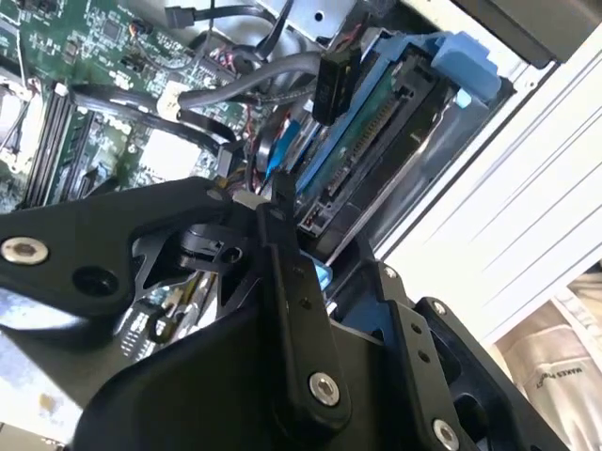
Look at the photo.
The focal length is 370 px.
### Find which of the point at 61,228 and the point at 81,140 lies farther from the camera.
the point at 81,140

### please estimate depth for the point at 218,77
about 0.310 m

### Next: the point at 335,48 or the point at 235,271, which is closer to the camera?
the point at 235,271

